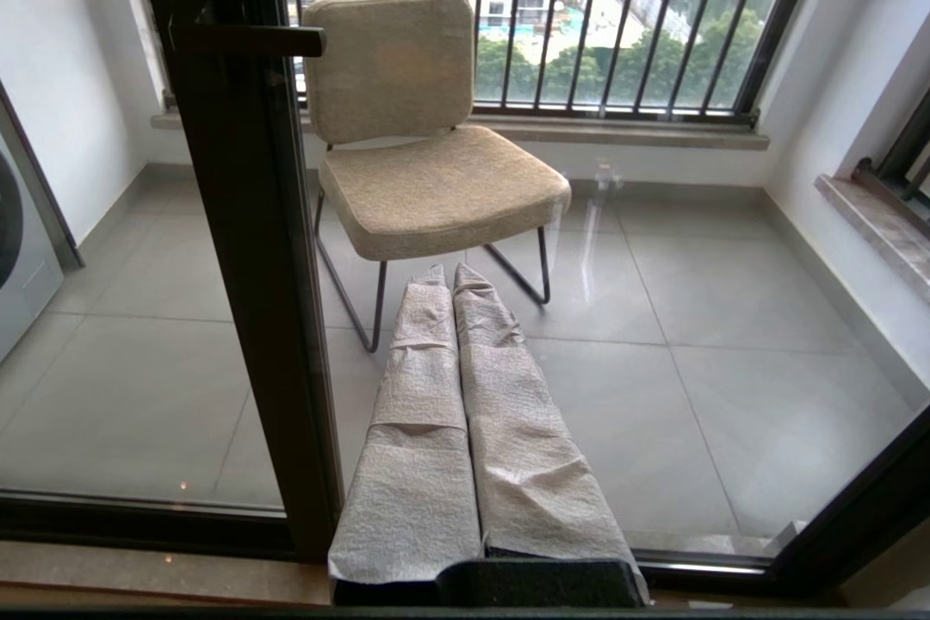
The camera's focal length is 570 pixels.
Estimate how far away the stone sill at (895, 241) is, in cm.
157.1
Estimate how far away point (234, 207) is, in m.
0.528
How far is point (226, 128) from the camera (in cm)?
47.4
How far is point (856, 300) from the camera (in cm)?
161.2
